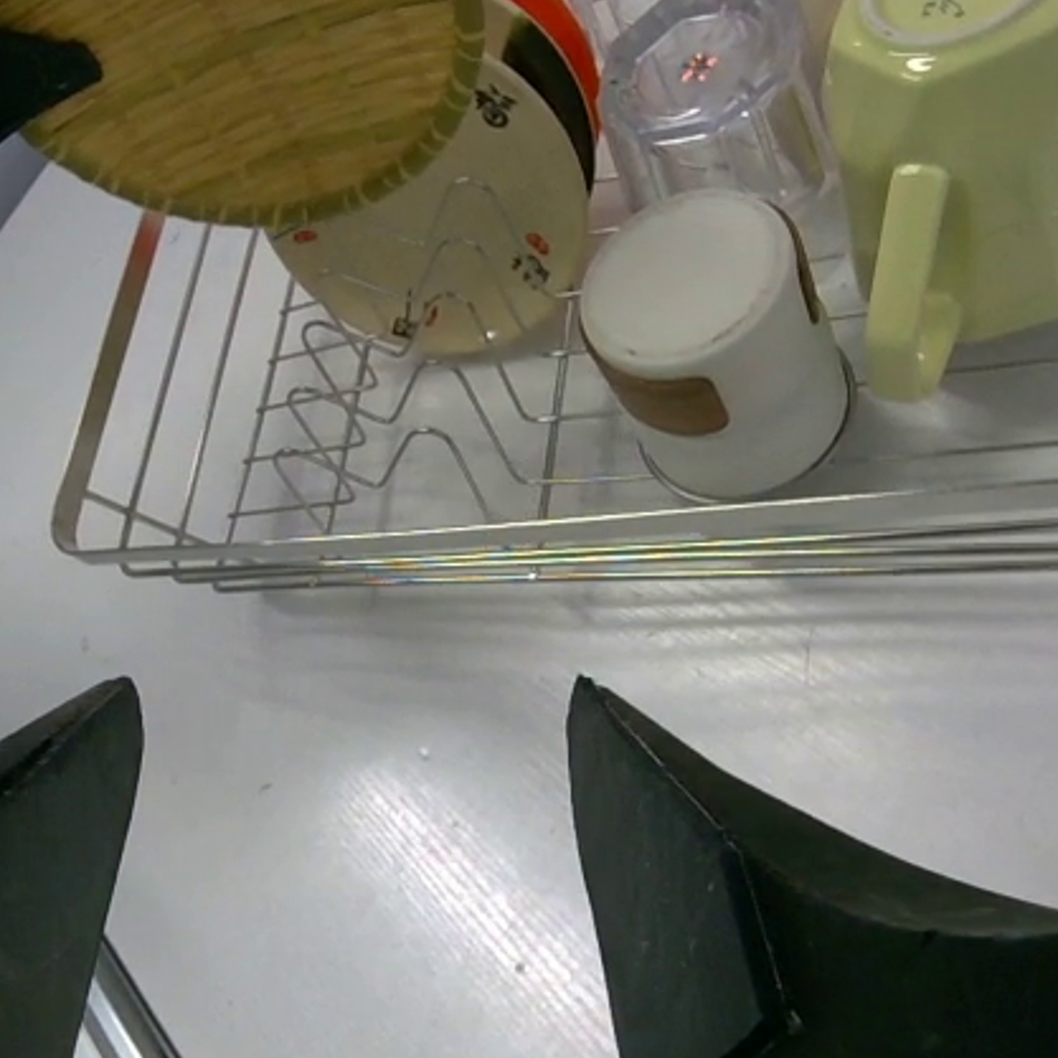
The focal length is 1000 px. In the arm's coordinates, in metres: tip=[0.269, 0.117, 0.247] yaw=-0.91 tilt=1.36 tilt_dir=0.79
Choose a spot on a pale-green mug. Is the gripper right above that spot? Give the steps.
Pale-green mug: at (962, 143)
Spot straight below the gripper: (751, 900)
Gap right in the image ≈ 0.111 m
Gap up in the image ≈ 0.172 m
Image right, in the arm's axes = (cos(yaw), sin(yaw)) = (cos(-0.91), sin(-0.91)) = (0.614, -0.790)
Image up, in the arm's axes = (-sin(yaw), cos(yaw)) = (0.790, 0.614)
Move = gap right * image right + gap up * image up = 0.111 * (0.614, -0.790) + 0.172 * (0.790, 0.614) = (0.204, 0.018) m
Goal = tip + move = (0.269, 0.117) + (0.204, 0.018) = (0.473, 0.135) m
Length of the move = sqrt(0.204^2 + 0.018^2) = 0.205 m
Lined up (within 0.02 m)? 0.205 >= 0.02, so no
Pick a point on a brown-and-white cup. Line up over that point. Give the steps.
Brown-and-white cup: at (709, 333)
Spot straight below the gripper: (751, 900)
Gap right in the image ≈ 0.038 m, ignoring height (the point only appears left of the landing spot because of the viewpoint)
Gap up in the image ≈ 0.140 m
Image right, in the arm's axes = (cos(yaw), sin(yaw)) = (cos(-0.91), sin(-0.91)) = (0.614, -0.790)
Image up, in the arm's axes = (-sin(yaw), cos(yaw)) = (0.790, 0.614)
Move = gap right * image right + gap up * image up = 0.038 * (0.614, -0.790) + 0.140 * (0.790, 0.614) = (0.134, 0.056) m
Goal = tip + move = (0.269, 0.117) + (0.134, 0.056) = (0.403, 0.173) m
Length of the move = sqrt(0.134^2 + 0.056^2) = 0.145 m
Already lined up (within 0.02 m)? 0.145 >= 0.02, so no
